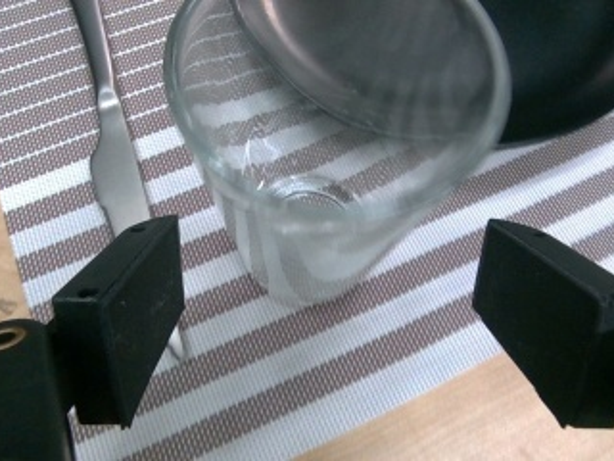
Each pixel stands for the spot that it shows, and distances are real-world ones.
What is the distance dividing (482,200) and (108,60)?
18.9 cm

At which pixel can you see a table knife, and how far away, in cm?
(112, 145), 18.8 cm

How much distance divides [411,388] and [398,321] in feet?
0.09

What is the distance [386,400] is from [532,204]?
0.11 metres

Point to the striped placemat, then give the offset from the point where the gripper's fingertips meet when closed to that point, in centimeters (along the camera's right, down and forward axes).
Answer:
[423,317], offset (4.2, 2.8, 5.8)

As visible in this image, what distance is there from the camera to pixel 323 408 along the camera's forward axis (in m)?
0.16

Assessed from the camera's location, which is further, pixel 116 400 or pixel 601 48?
pixel 601 48

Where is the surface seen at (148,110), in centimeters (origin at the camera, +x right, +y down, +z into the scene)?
(-7.5, -5.7, 19.5)

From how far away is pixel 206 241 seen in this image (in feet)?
0.58

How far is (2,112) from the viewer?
19.3cm

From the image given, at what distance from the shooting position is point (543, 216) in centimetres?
18.8

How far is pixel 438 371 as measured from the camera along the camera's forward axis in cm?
16.5

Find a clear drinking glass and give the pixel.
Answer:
(336, 145)

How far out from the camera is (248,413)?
0.16m

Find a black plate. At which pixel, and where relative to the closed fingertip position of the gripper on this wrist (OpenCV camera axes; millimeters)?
(576, 58), offset (120, -87, 83)

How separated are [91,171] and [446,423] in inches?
7.16

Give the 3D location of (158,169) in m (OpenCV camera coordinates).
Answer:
(-0.067, -0.027, 0.186)

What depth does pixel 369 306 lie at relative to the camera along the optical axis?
17.2cm

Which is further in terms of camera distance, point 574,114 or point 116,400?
point 574,114

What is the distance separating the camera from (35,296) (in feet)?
0.55

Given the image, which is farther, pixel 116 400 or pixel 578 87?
pixel 578 87
